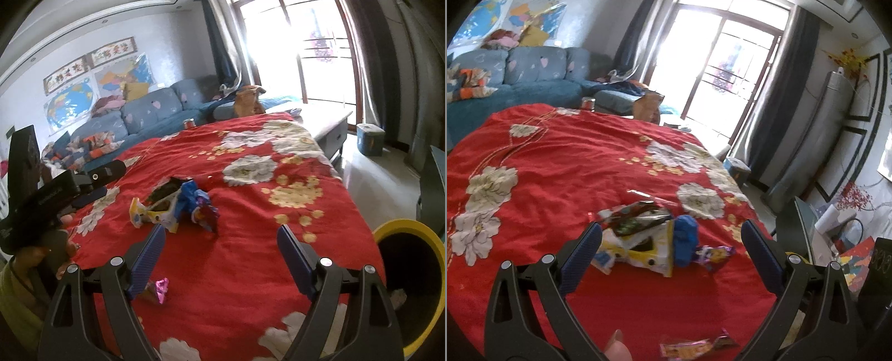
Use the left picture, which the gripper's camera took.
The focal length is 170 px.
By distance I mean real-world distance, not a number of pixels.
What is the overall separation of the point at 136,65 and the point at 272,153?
306.6 centimetres

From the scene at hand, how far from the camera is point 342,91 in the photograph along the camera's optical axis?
1510 mm

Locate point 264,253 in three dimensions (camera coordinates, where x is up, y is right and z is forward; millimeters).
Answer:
(-82, 51, 184)

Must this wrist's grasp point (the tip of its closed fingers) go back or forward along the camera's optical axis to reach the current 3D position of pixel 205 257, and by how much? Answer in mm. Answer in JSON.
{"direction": "forward", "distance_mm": 70}

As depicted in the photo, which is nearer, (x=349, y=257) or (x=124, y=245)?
(x=349, y=257)

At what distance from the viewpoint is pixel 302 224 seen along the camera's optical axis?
19.9 centimetres

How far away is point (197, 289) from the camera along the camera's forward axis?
0.162 m

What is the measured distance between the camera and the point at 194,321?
0.128 m

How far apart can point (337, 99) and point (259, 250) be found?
235.1 cm

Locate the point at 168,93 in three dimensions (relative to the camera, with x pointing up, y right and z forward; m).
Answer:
(1.467, -0.873, 2.432)

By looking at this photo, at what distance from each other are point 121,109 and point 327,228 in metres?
2.828

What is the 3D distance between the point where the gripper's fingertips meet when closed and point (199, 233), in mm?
117

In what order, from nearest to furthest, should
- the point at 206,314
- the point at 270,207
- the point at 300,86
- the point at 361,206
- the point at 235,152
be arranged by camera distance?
the point at 206,314 < the point at 270,207 < the point at 235,152 < the point at 361,206 < the point at 300,86

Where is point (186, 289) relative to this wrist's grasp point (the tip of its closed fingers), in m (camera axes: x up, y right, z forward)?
(-0.084, -0.040, 0.035)

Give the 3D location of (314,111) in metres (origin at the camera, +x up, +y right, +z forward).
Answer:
(0.587, 0.760, 1.154)

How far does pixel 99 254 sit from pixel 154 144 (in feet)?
1.916

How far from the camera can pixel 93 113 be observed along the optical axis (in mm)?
1972

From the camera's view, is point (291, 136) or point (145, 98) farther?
point (145, 98)

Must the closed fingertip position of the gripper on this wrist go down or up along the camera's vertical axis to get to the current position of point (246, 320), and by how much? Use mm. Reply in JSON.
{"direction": "down", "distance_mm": 92}

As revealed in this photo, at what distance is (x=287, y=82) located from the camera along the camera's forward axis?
204.1 centimetres

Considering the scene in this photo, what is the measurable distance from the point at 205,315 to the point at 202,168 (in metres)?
0.312

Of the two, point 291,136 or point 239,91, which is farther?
point 239,91

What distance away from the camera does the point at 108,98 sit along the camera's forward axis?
203.6 centimetres

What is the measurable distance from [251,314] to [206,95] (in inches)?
120.43

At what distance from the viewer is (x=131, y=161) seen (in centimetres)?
58.3

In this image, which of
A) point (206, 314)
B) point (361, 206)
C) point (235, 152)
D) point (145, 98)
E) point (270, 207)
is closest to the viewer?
point (206, 314)

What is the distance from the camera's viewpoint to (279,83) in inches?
84.67
